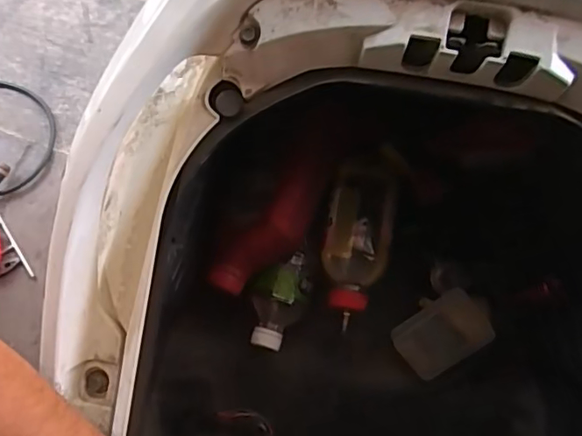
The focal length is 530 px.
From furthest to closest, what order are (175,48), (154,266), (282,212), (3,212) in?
(3,212) → (282,212) → (154,266) → (175,48)

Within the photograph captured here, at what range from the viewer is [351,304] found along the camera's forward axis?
55.8cm

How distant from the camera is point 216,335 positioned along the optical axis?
1.925ft

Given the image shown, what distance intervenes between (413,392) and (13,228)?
116.2 cm

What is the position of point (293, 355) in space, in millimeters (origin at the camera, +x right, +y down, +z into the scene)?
(2, 159, 617)

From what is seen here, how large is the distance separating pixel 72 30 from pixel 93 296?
4.831ft

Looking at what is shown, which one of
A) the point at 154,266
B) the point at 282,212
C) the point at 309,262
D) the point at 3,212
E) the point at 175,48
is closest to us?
the point at 175,48

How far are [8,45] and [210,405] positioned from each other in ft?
4.957

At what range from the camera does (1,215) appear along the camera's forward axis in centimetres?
138.2

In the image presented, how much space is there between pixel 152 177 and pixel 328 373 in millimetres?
320

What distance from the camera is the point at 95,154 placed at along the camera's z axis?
0.388 m

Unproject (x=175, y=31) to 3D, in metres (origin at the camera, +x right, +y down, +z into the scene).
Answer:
(-0.084, -0.135, 0.387)

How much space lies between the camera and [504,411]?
59.7 cm

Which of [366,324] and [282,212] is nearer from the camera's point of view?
[282,212]

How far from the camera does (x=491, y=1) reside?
1.184ft

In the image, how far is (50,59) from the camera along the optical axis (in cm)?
160.3

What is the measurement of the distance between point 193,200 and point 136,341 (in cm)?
13.1

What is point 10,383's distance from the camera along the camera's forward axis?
0.319 meters

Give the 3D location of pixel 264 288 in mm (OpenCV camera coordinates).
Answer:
(-29, 77, 580)

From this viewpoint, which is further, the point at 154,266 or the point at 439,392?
the point at 439,392

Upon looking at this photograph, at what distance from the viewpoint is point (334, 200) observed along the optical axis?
0.592m

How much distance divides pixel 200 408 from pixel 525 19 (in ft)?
1.613

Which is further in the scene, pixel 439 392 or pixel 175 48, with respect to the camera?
pixel 439 392
